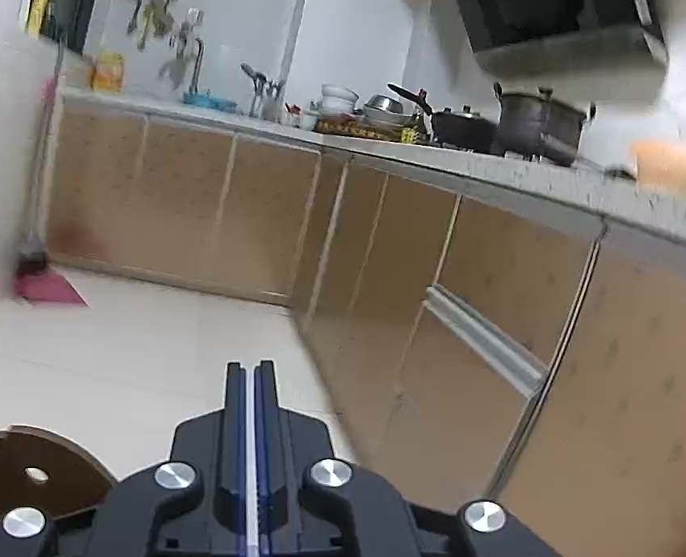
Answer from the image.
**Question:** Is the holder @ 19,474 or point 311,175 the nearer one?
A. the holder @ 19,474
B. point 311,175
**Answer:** A

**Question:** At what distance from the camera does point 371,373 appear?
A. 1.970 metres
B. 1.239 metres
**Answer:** B

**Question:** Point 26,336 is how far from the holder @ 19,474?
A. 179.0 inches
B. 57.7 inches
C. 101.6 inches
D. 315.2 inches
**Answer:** B

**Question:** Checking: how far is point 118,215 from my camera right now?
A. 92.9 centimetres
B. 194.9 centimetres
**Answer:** B

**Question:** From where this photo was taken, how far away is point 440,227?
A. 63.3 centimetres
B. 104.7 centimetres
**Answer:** B

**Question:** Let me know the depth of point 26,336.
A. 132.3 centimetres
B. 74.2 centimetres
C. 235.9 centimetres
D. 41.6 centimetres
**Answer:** A

